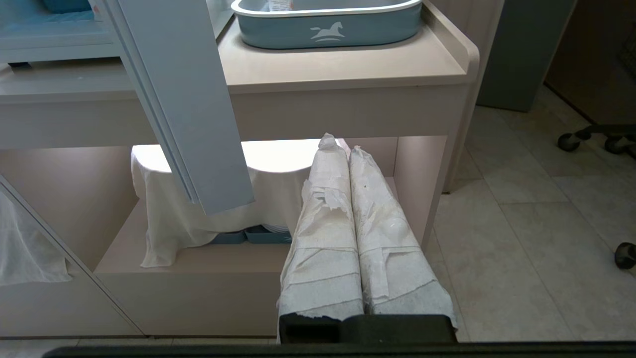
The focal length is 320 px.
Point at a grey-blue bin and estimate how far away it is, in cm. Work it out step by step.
Position in the image: (325, 23)
Opposite edges: (239, 24), (420, 24)
Apparent size = 420 - 239 = 181 px
Actual size ~ 31.4 cm
Depth = focal length * actual size / apparent size = 320 * 31.4 / 181 = 55.5 cm
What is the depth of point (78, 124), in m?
0.52
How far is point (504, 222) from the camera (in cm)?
135.9
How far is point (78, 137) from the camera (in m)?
0.54
